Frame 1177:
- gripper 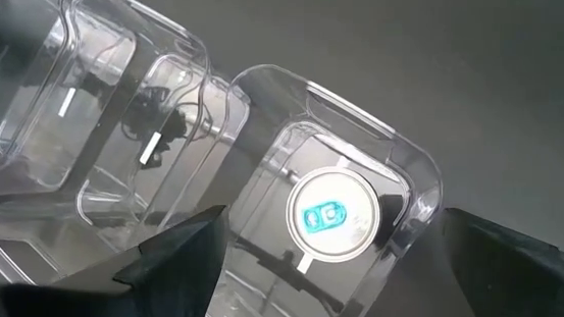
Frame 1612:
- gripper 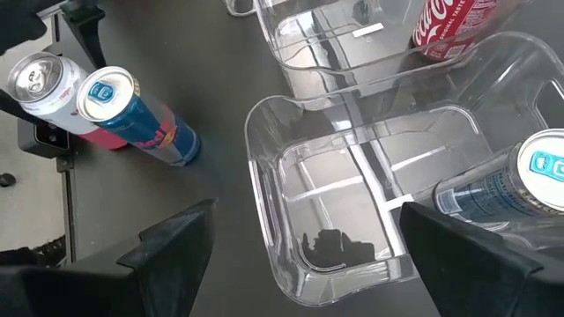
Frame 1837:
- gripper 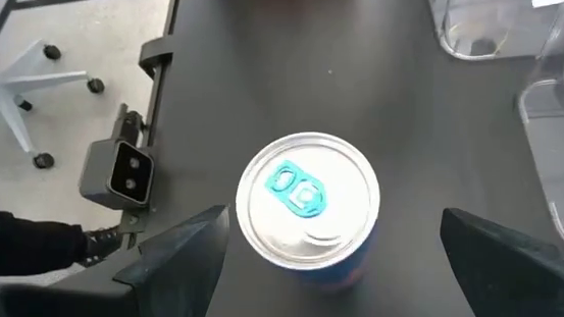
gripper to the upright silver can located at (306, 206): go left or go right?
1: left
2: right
1
